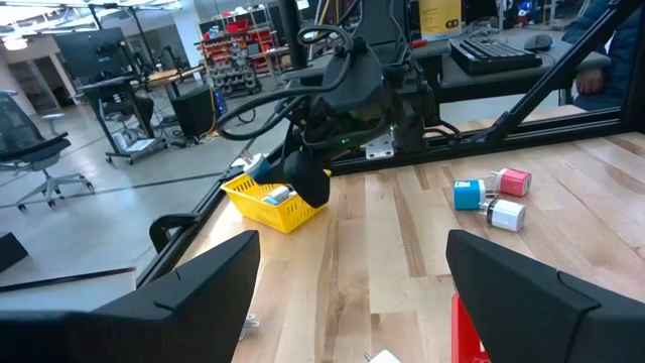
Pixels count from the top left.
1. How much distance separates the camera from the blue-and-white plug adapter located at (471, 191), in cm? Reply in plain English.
Roughly 41.3 cm.
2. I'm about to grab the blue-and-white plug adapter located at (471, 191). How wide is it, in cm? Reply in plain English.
Roughly 3.9 cm.
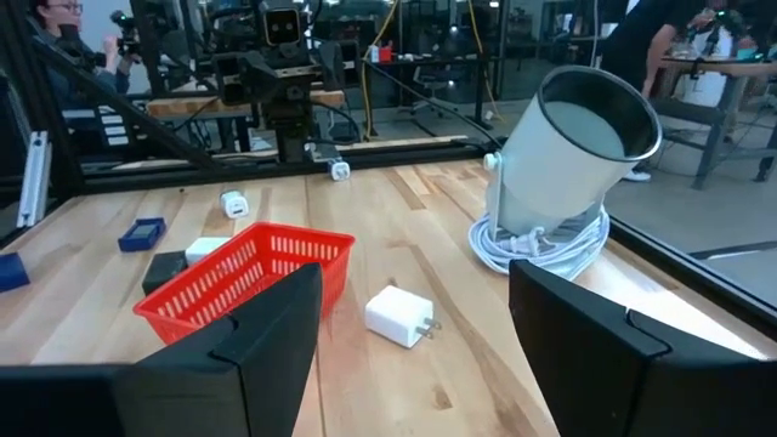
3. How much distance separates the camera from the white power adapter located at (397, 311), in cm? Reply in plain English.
Roughly 31.9 cm.
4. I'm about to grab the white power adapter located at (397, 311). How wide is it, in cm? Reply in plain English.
Roughly 4.0 cm.
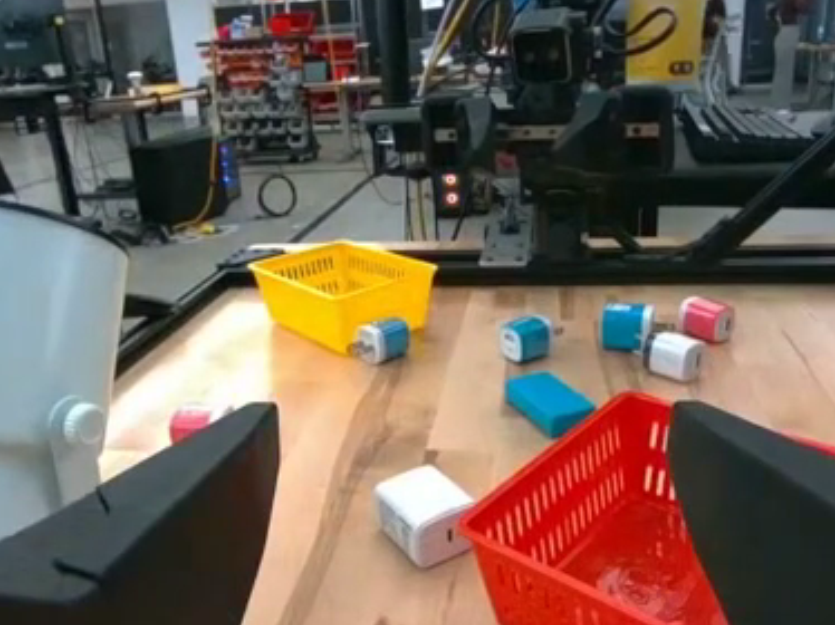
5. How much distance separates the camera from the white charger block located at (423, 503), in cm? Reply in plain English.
Roughly 36.2 cm.
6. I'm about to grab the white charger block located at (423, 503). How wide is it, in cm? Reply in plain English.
Roughly 4.9 cm.
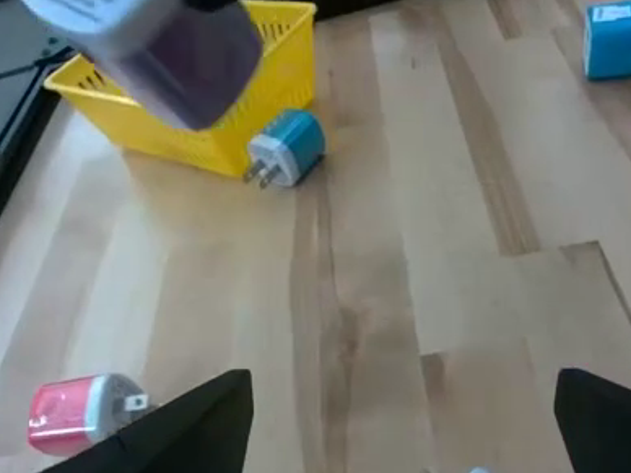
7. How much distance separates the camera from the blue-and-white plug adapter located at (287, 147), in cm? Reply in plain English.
Roughly 28.7 cm.
